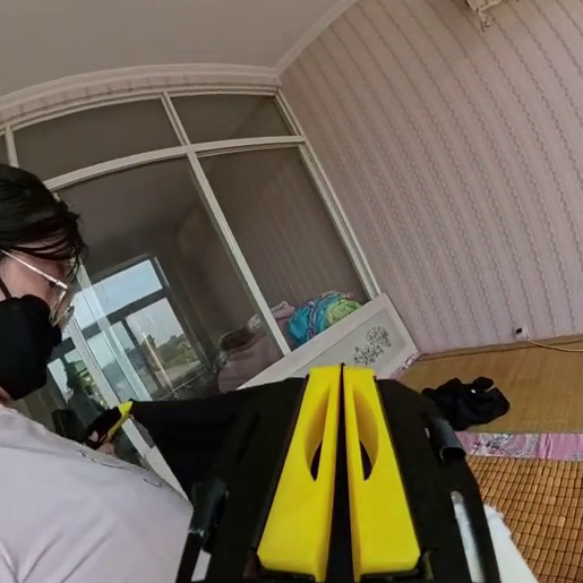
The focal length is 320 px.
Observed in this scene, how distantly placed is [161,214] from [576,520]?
2335 mm

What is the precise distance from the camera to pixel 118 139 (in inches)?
66.48

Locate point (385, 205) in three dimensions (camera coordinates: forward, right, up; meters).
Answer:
(2.285, 0.673, 0.656)

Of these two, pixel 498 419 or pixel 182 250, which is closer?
pixel 498 419

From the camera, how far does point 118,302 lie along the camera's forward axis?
62.04 inches

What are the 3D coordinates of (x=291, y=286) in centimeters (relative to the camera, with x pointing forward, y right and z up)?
(240.0, -0.2, 3.5)

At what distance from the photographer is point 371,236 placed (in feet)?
8.008

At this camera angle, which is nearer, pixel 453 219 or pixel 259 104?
pixel 453 219

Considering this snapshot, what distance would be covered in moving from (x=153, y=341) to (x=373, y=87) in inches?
86.21

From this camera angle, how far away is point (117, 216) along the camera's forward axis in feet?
5.405

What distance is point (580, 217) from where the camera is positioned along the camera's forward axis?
1351 millimetres

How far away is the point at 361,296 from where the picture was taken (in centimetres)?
253.6

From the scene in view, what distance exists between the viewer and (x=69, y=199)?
1.491 m

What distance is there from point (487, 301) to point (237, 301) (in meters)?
1.654

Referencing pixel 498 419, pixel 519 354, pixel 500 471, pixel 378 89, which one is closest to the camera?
pixel 500 471

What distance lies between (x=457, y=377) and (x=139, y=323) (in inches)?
74.14

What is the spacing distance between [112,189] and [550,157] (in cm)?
244.7

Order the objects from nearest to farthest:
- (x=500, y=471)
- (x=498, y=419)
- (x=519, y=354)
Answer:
(x=500, y=471) < (x=498, y=419) < (x=519, y=354)

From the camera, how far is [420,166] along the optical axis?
79.03 inches

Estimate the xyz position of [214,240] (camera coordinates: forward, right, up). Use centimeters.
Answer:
(195.2, -47.1, 31.9)

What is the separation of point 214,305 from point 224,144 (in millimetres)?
1090

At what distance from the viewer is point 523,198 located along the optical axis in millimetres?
1580
